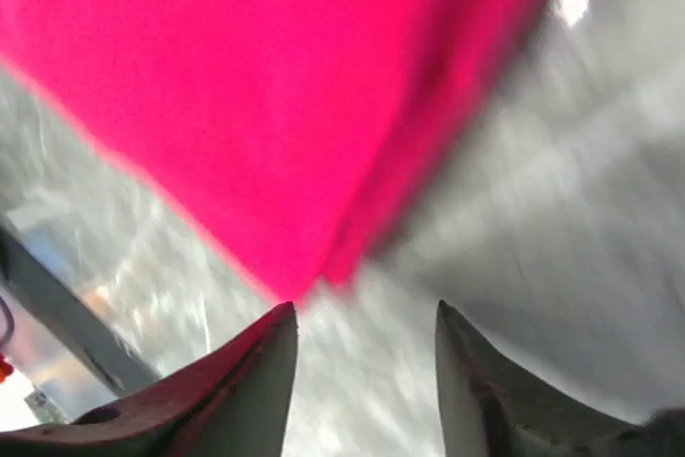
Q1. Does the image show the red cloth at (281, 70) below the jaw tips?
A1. No.

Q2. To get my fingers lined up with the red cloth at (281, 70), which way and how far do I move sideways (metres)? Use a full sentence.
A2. The lateral offset of the red cloth at (281, 70) from the gripper fingertips is 0.019 metres left.

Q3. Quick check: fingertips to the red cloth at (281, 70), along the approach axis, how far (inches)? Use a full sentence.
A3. Measured along the approach axis, the fingertips are short of the red cloth at (281, 70) by 1.3 inches.

